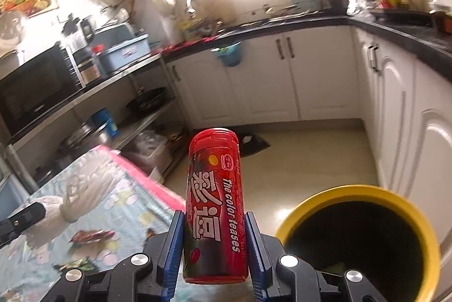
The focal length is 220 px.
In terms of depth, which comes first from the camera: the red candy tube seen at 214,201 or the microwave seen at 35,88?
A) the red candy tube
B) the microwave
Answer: A
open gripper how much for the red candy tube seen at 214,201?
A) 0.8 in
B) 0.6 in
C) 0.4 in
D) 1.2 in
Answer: D
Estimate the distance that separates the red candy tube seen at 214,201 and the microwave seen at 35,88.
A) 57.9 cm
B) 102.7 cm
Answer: B
